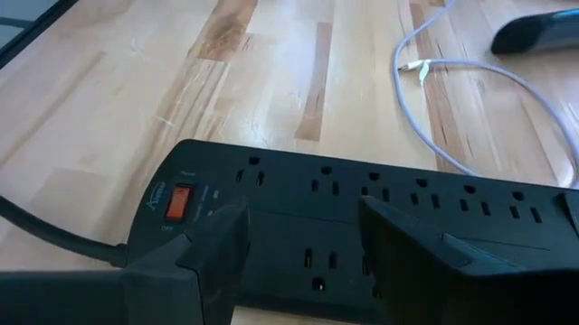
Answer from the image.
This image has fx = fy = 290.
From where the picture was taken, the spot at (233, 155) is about 19.3 centimetres away.
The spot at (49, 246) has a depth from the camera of 17.8 centimetres.
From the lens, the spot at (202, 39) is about 30.7 centimetres away.
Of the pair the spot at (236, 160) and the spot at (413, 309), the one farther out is the spot at (236, 160).
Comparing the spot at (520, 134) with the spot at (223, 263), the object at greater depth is the spot at (520, 134).
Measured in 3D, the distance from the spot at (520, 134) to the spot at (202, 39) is 31.3 centimetres.
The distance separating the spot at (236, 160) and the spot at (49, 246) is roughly 12.5 centimetres.
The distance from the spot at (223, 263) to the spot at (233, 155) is 12.6 centimetres.
